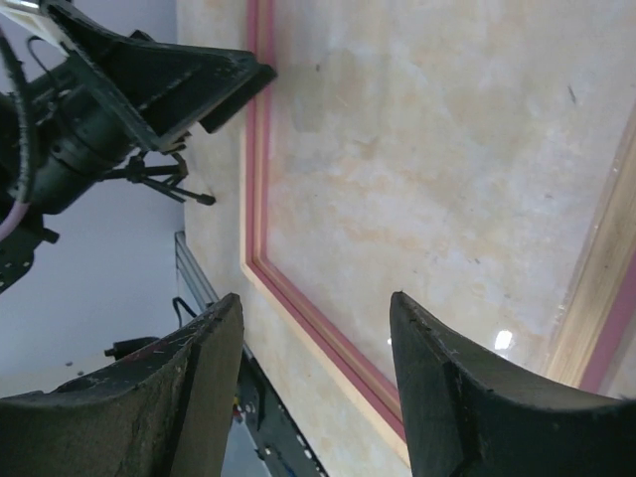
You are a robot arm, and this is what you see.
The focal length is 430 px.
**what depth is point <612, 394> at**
6.3 in.

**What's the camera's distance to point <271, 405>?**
19.4 in.

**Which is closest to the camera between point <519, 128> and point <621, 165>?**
Point <621, 165>.

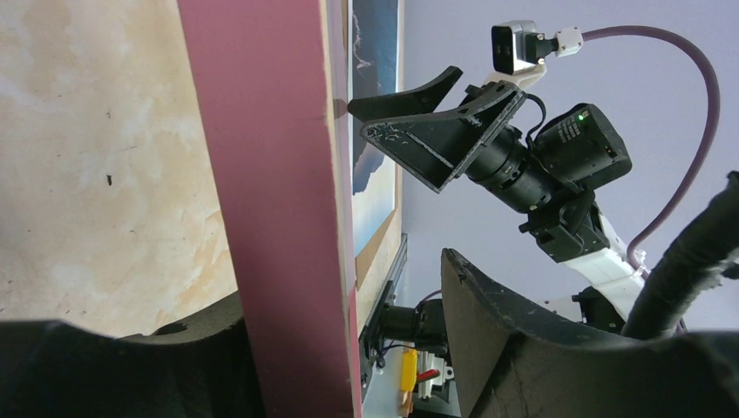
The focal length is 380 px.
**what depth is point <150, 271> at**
7.1 in.

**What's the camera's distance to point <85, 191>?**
5.7 in.

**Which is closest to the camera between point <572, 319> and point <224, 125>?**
Point <224, 125>.

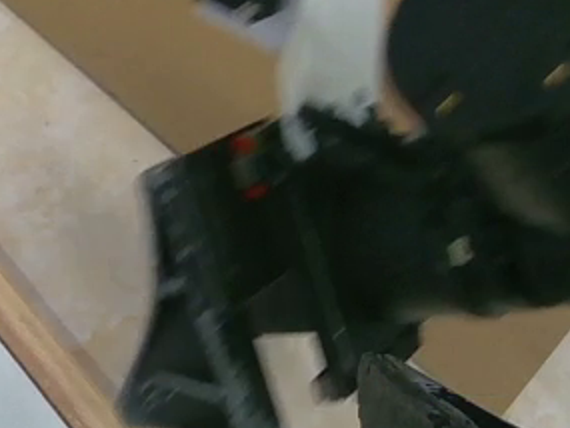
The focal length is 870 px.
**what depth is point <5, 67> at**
19.0 in.

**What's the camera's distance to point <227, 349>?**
10.8 in.

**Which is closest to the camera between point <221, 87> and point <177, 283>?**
Point <177, 283>.

